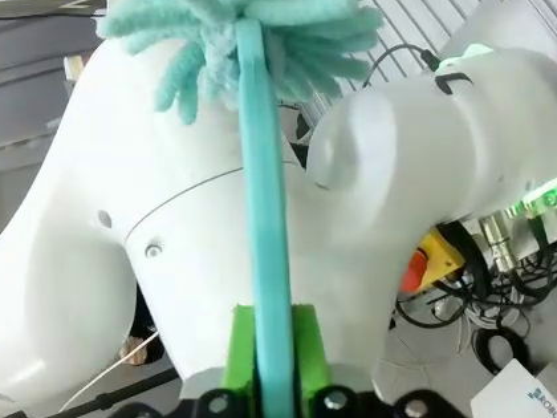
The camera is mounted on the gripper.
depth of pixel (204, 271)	0.223 m
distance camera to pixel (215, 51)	0.139 m
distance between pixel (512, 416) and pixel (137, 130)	1.522 m
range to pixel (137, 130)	0.228 m
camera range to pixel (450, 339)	1.623 m
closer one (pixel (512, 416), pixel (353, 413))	pixel (353, 413)
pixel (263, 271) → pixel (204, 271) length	0.113 m
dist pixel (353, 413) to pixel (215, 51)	0.108 m
